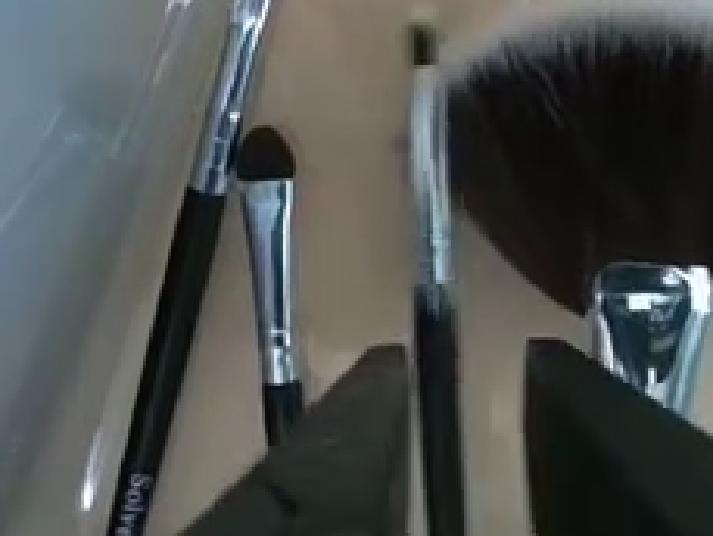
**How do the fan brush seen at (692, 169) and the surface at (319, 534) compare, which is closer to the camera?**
The surface at (319, 534)

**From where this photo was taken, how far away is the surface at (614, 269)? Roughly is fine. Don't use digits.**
One hundred thirty-six millimetres

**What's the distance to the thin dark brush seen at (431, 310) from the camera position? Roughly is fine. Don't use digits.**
One hundred fifty millimetres

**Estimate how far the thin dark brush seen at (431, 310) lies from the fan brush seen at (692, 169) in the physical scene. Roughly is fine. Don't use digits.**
Forty-three millimetres

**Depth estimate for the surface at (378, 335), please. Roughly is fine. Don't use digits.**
One hundred sixty millimetres

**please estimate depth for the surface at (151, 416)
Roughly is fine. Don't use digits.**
One hundred fifty-nine millimetres

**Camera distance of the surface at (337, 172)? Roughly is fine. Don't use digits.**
One hundred fifty-two millimetres

